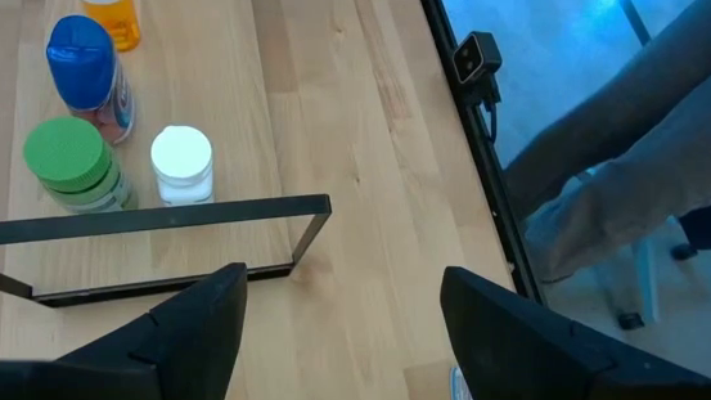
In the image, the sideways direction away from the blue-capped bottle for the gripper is right.
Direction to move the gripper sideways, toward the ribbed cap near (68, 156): left.
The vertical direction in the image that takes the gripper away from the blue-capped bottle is down.
